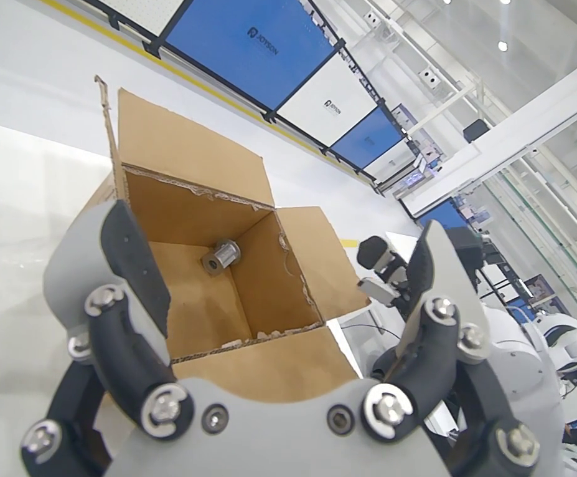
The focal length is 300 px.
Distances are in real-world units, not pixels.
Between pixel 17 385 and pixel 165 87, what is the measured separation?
7.141ft

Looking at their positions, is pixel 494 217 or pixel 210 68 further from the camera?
pixel 494 217

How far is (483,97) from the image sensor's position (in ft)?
17.969

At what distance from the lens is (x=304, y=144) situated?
12.313ft

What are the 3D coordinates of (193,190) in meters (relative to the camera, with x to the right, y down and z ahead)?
(-0.141, -0.072, 0.436)

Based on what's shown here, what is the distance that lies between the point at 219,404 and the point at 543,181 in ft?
24.484

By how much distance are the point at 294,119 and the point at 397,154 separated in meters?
2.353

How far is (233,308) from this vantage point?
1.887ft

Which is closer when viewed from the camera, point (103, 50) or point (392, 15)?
point (103, 50)

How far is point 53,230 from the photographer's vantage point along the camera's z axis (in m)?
0.395

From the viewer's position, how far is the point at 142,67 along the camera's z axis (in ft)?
6.238

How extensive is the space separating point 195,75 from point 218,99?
0.284 m

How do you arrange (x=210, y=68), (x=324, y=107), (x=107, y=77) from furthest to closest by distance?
(x=324, y=107) > (x=210, y=68) > (x=107, y=77)

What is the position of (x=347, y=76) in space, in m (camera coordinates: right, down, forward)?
(0.658, -1.802, 3.162)

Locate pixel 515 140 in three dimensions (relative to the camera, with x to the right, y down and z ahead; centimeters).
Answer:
(387.2, -165.7, 491.7)

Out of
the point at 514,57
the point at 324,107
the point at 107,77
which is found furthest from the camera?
the point at 514,57

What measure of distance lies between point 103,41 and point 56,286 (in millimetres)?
2357

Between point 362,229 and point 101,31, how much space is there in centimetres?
315.9

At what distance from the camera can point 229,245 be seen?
57.9 centimetres

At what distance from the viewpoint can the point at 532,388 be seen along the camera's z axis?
398 millimetres

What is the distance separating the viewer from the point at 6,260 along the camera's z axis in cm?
33.6

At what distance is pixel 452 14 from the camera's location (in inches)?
207.57

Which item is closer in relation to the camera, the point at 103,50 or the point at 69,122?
the point at 69,122
